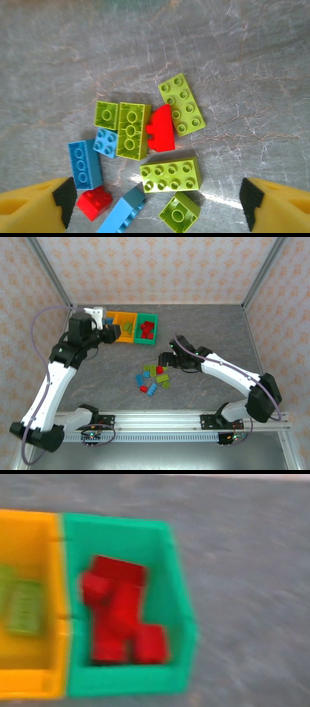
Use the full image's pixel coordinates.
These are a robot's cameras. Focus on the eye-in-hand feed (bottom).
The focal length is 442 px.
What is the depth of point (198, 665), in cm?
50.2
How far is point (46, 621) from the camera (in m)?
0.447
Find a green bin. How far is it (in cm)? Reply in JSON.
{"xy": [124, 677], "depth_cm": 41.9}
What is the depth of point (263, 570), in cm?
61.1
